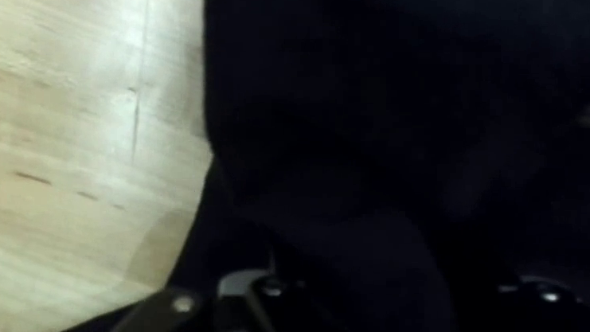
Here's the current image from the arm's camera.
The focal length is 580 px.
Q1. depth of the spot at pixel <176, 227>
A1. roughly 19.3 centimeters

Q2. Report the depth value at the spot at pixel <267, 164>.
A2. roughly 17.0 centimeters

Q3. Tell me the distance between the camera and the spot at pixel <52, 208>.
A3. roughly 18.9 centimeters

